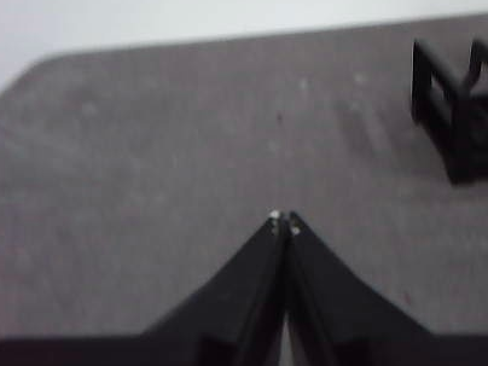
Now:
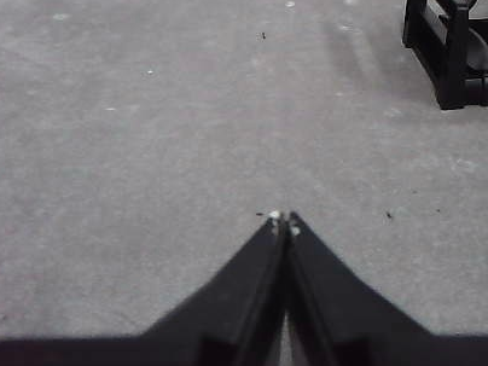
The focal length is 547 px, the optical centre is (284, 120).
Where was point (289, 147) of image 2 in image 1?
hidden
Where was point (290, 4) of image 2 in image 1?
[303, 84]
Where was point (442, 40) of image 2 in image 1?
[448, 118]
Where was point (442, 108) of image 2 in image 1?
[453, 184]
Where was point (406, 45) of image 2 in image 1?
[415, 122]
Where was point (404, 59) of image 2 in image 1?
[414, 136]
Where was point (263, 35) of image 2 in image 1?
[280, 118]
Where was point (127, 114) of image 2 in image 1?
[155, 204]
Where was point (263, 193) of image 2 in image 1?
hidden
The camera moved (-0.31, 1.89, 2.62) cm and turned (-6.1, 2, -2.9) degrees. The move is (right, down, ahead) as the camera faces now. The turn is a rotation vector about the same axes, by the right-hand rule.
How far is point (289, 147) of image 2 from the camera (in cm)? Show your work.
Same point in image 1: hidden, so can't triangulate
Depth ≈ 36.4 cm
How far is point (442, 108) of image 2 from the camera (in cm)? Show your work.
Same point in image 1: (453, 184)
Lens distortion: small
Without the rotation = (453, 184) rotated by (6.1, -2, 2.9) degrees = (429, 133)
Parallax in y = 133 - 108 = 25 px
Pixels from centre = 133 - 120 = 13 px
Depth = (focal length · move down - pixels from centre · move ahead) / parallax = (547 · 1.89 - 13 · 2.62) / 25 = (1033.83 - 34.06) / 25 = 999.77 / 25 = 40.0 cm
